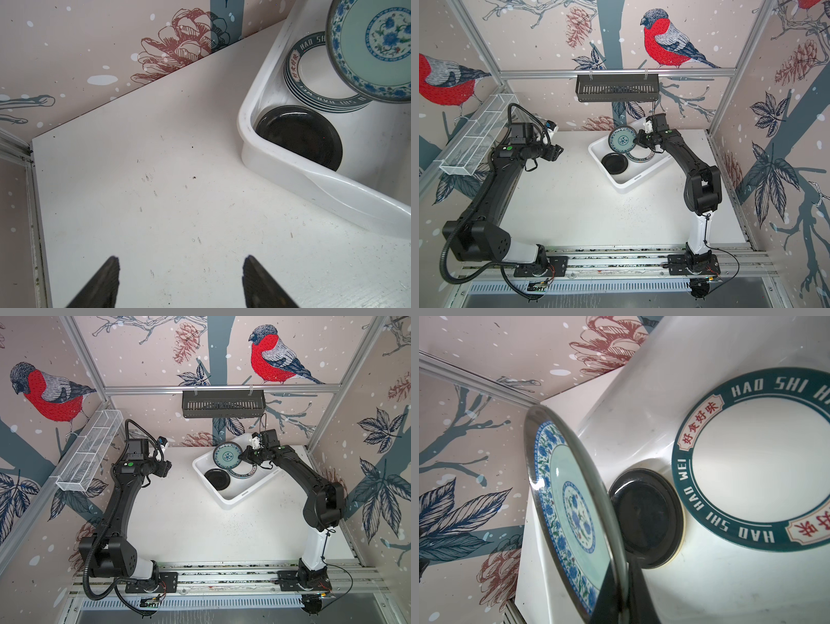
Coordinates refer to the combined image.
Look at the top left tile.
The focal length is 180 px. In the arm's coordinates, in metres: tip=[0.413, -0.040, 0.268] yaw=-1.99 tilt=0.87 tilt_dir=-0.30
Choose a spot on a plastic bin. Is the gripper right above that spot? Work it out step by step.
Plastic bin: at (343, 192)
Going straight down, the gripper lands at: (197, 248)
Gap right in the image ≈ 0.172 m
Gap up in the image ≈ 0.057 m
Image right, in the arm's axes = (cos(yaw), sin(yaw)) = (cos(-1.99), sin(-1.99)) = (-0.407, -0.913)
Image up, in the arm's axes = (-sin(yaw), cos(yaw)) = (0.913, -0.407)
Move = gap right × image right + gap up × image up = 0.172 × (-0.407, -0.913) + 0.057 × (0.913, -0.407) = (-0.018, -0.180) m
Goal = tip + move = (0.413, -0.040) + (-0.018, -0.180) = (0.395, -0.220) m
Distance to move = √((-0.018)² + (-0.180)²) = 0.181 m
Lined up (within 0.02 m)? 0.181 ≥ 0.02, so no
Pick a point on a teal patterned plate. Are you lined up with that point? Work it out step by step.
Teal patterned plate: at (385, 47)
Going straight down, the gripper lands at: (197, 248)
Gap right in the image ≈ 0.275 m
Gap up in the image ≈ 0.236 m
Image right, in the arm's axes = (cos(yaw), sin(yaw)) = (cos(-1.99), sin(-1.99)) = (-0.407, -0.913)
Image up, in the arm's axes = (-sin(yaw), cos(yaw)) = (0.913, -0.407)
Move = gap right × image right + gap up × image up = 0.275 × (-0.407, -0.913) + 0.236 × (0.913, -0.407) = (0.104, -0.347) m
Goal = tip + move = (0.413, -0.040) + (0.104, -0.347) = (0.517, -0.387) m
Distance to move = √(0.104² + (-0.347)²) = 0.362 m
Lined up (within 0.02 m)? 0.362 ≥ 0.02, so no
